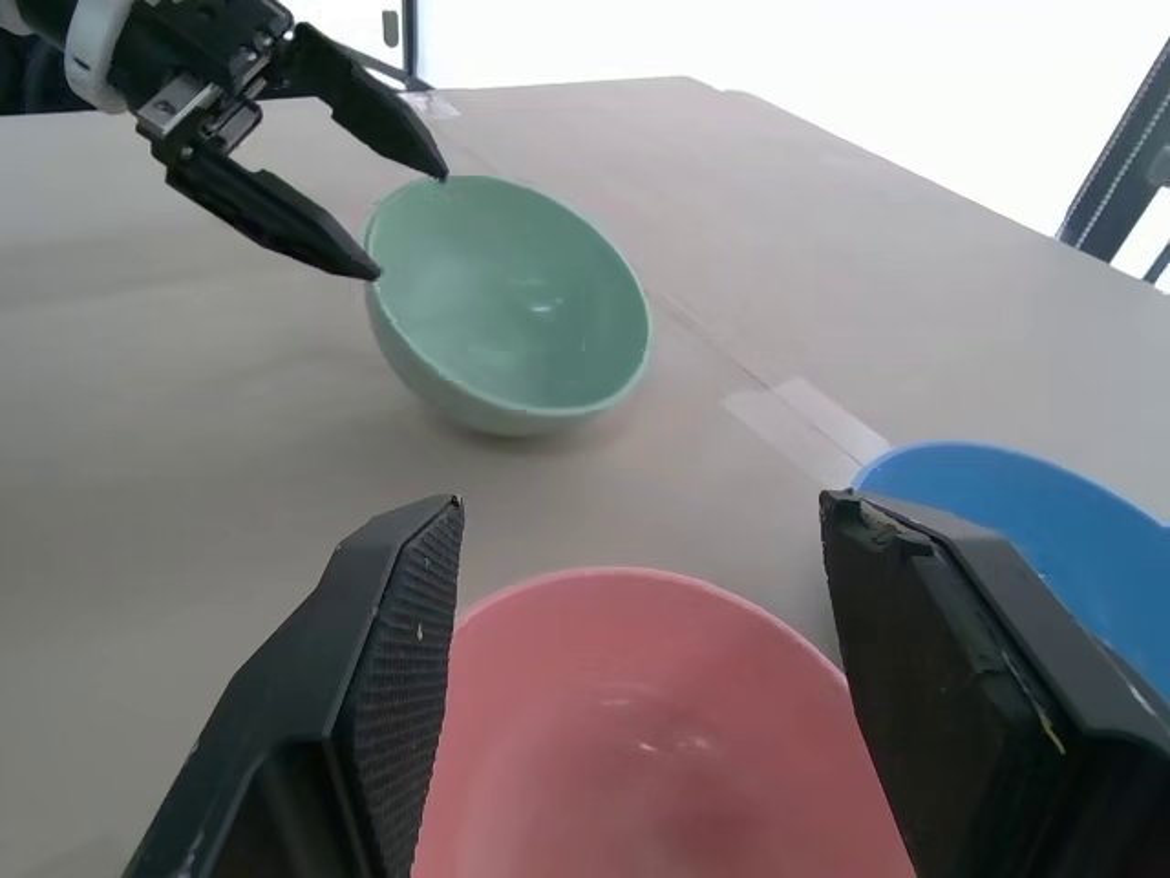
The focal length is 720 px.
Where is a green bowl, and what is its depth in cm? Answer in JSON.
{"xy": [514, 302], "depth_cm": 37.8}
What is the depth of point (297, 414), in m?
0.32
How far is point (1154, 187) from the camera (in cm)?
74.9
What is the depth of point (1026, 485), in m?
0.30
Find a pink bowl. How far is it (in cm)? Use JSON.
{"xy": [640, 734], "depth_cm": 21.9}
